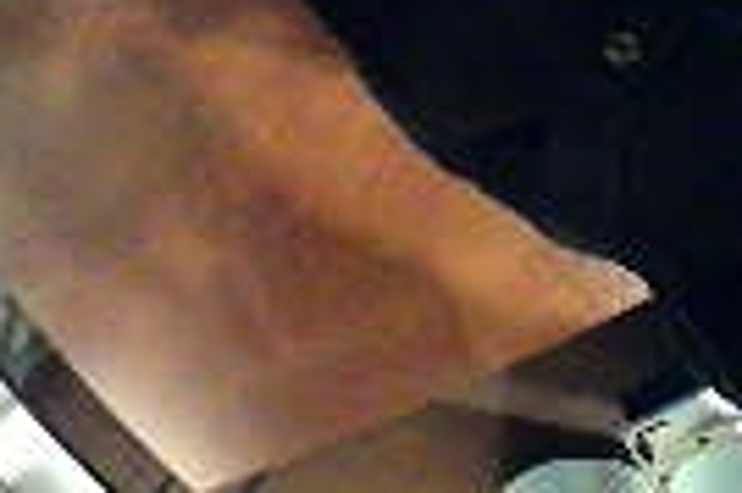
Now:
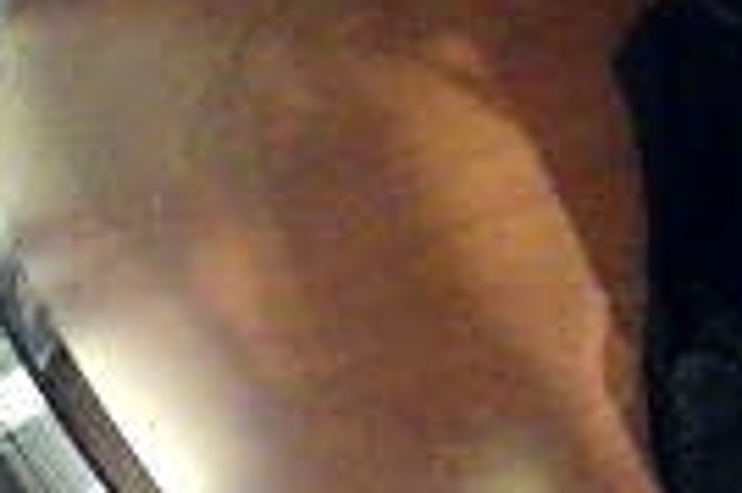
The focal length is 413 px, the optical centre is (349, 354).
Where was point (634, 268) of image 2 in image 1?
[327, 39]
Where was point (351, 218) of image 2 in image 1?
[174, 84]
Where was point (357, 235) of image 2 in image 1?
[180, 92]
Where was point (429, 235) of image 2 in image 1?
[216, 73]
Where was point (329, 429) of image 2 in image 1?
[202, 252]
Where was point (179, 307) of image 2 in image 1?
[89, 205]
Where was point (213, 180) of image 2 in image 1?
[96, 98]
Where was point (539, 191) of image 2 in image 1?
[263, 21]
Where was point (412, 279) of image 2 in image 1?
[215, 105]
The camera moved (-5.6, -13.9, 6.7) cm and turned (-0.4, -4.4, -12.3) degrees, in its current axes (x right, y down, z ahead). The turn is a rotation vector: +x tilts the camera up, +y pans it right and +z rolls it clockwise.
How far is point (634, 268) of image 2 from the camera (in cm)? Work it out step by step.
In image 1: (327, 39)
Lens distortion: too large to triangulate
Estimated depth ≈ 12.1 cm
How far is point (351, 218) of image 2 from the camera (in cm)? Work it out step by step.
In image 1: (174, 84)
Lens distortion: too large to triangulate
Estimated depth ≈ 16.5 cm
